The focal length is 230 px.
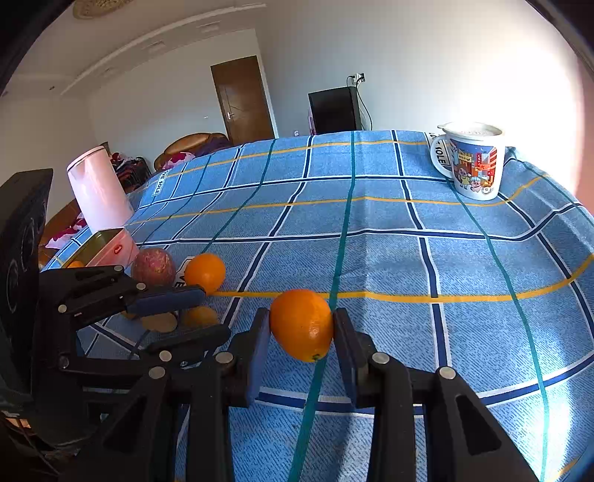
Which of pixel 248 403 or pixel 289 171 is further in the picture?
pixel 289 171

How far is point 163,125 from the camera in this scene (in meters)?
3.12

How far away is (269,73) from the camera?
9.837ft

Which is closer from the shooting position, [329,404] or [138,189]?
[329,404]

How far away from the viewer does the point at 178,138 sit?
3.37m

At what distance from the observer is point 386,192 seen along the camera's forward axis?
27.7cm

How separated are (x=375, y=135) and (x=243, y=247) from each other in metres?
0.30

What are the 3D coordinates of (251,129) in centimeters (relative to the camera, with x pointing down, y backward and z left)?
(-244.0, -387.9, 94.5)

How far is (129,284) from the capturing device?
121 millimetres

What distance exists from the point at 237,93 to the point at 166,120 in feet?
4.66

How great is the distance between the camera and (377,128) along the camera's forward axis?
137.9 centimetres

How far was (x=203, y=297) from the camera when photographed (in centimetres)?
15.1

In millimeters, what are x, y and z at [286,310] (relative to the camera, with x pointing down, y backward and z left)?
(27, -112, 7)

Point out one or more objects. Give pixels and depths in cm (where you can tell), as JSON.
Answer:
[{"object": "desk", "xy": [408, 241], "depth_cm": 19.2}, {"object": "orange", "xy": [302, 324], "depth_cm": 10.5}, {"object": "tin", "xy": [108, 243]}]

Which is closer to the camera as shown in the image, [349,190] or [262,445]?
[262,445]

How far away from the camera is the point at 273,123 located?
13.071 feet

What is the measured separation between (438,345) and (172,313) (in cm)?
19.0

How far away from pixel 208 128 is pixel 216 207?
165.63 inches
